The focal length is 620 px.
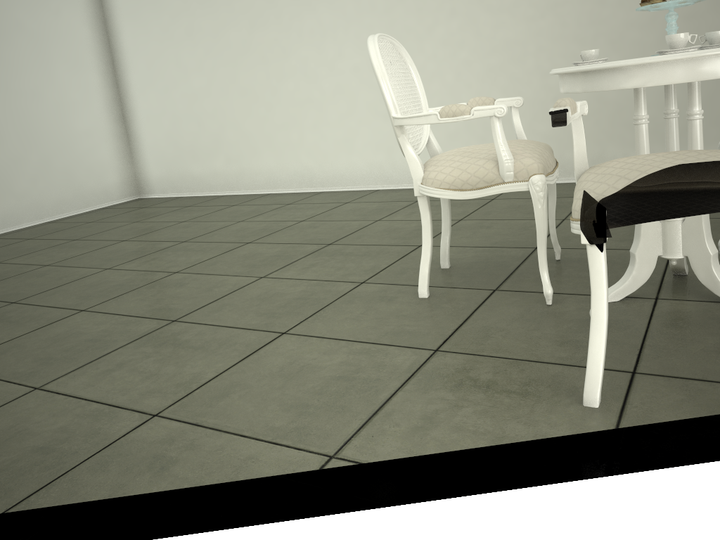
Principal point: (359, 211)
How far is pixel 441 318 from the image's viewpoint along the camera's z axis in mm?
2246

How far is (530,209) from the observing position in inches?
151

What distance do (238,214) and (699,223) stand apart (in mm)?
3659

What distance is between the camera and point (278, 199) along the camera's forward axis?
5576 mm

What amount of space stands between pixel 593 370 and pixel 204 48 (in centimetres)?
538

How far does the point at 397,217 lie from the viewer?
13.5ft

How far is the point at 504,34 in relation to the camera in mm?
4580

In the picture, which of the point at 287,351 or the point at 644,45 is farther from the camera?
the point at 644,45

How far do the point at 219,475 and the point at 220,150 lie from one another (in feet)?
16.6

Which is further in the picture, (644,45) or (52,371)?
(644,45)

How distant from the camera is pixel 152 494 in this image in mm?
1587

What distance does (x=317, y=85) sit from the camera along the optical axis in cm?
550

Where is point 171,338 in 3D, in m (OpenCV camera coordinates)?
(-0.73, 0.49, 2.41)

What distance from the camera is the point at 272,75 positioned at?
18.8 feet

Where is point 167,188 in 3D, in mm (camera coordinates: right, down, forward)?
(-2098, -253, 6772)

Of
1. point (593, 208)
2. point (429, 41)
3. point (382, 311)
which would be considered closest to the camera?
point (593, 208)

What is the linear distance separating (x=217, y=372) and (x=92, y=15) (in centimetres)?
573

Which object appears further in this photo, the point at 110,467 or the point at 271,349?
the point at 271,349

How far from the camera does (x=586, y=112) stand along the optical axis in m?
1.77

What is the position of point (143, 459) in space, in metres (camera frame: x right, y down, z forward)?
(-0.55, 0.63, 1.57)

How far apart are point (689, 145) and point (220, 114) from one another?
4857 millimetres

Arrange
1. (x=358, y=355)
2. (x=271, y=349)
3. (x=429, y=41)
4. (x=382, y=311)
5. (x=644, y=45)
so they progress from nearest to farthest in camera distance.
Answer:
(x=358, y=355)
(x=271, y=349)
(x=382, y=311)
(x=644, y=45)
(x=429, y=41)

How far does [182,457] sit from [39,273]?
2753 millimetres
